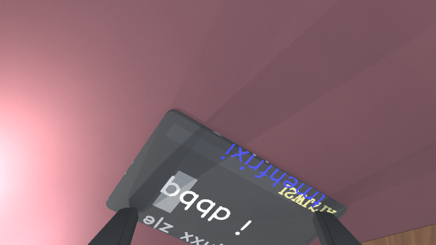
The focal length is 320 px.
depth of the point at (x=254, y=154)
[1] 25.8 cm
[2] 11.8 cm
[2] 11.8 cm
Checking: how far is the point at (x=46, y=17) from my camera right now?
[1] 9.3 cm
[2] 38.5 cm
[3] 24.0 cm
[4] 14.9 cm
[1] 9.3 cm
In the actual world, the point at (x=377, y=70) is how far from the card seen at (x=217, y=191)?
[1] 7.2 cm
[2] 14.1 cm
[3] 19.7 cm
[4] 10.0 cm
[1] 7.2 cm
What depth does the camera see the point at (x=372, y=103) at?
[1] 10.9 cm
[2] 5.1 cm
[1] 10.9 cm
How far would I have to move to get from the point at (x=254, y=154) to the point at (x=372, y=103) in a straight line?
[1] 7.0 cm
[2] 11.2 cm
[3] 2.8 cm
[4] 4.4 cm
[4] 4.4 cm
